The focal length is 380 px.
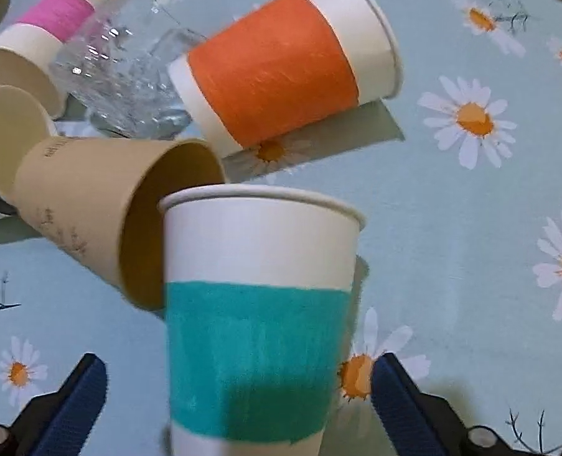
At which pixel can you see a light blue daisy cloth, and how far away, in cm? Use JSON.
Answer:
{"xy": [521, 171], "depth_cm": 17.8}

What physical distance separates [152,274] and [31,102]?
0.138m

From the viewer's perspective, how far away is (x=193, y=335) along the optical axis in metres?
0.107

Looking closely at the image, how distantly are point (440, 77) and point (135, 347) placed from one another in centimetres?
22.3

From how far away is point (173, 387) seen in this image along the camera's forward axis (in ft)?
0.366

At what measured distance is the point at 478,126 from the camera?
188mm

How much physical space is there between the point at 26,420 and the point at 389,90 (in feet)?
0.599

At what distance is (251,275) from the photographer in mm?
105

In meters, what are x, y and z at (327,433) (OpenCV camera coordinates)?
(0.022, 0.087, 0.146)

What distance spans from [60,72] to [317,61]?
5.11 inches

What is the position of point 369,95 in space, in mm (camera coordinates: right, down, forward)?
(41, -60, 164)

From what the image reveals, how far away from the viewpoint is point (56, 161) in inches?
5.50

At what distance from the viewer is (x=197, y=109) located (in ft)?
0.494

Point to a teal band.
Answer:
(256,345)

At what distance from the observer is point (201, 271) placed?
0.108 m

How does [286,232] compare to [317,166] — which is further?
[317,166]

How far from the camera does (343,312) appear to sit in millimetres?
121

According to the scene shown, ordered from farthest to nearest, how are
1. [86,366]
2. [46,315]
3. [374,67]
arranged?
[46,315], [374,67], [86,366]

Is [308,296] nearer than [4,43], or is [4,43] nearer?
[308,296]
